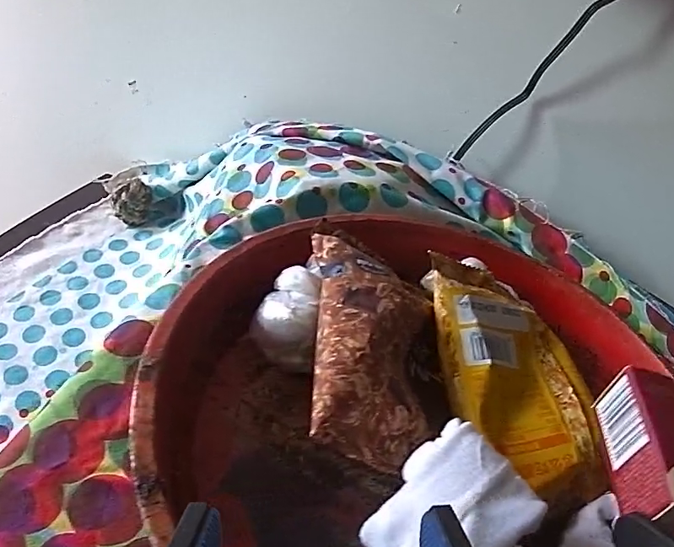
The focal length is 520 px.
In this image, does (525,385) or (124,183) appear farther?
(124,183)

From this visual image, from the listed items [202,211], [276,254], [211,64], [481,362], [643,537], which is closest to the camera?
[643,537]

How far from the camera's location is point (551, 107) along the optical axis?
43.8 cm

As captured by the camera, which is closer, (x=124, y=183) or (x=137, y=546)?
(x=137, y=546)

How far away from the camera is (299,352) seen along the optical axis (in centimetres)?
25.5

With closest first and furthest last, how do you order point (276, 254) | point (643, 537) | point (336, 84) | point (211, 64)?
point (643, 537) → point (276, 254) → point (336, 84) → point (211, 64)

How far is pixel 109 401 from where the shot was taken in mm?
227

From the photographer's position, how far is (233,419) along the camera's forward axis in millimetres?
234

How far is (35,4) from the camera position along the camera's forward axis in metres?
0.608

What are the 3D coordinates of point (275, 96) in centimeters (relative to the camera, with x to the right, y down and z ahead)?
(-6.5, -19.9, 55.0)

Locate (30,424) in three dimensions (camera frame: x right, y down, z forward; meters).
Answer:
(-0.145, 0.065, 0.207)

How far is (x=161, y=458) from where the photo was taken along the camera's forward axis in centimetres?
17.5

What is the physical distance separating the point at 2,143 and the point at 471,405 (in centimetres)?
92.5

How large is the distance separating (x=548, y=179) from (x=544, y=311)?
174mm

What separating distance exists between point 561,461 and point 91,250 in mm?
525

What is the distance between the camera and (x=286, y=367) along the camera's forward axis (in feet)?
0.867

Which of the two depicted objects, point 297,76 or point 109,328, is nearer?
point 109,328

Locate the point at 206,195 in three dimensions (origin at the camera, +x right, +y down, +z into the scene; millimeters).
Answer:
(-123, -77, 481)

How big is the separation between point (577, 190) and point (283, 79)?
321mm

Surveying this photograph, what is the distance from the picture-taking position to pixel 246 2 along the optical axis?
19.94 inches

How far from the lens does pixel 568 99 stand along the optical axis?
0.427m

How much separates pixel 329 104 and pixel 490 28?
18.6cm

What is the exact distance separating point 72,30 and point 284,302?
0.617 metres
